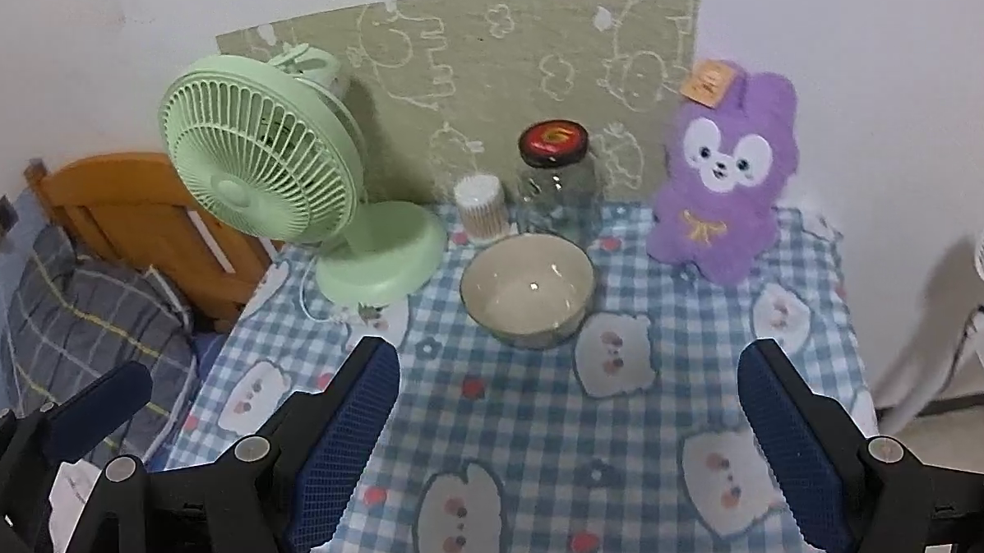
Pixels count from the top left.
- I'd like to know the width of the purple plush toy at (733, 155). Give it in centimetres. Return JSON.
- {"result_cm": 11.9}
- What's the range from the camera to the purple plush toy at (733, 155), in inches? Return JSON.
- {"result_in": 18.3}
